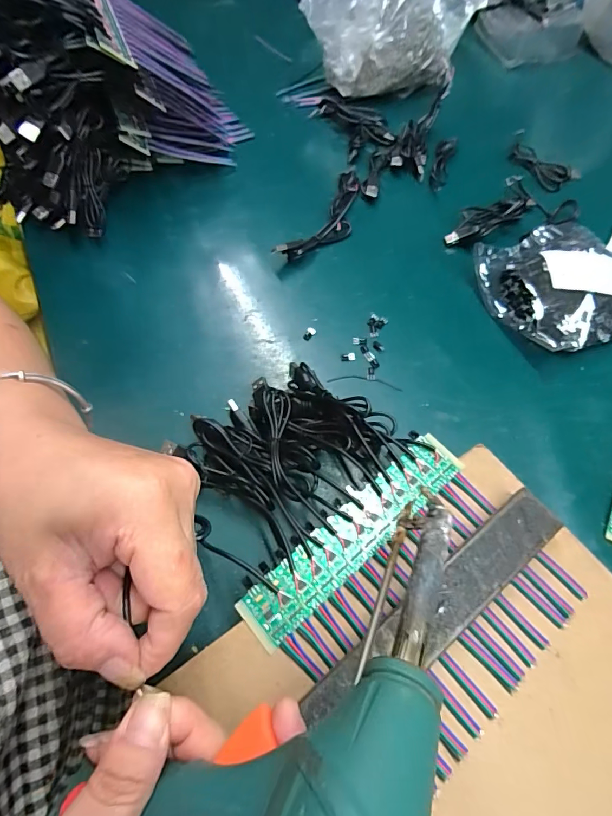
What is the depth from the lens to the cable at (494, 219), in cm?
43.8
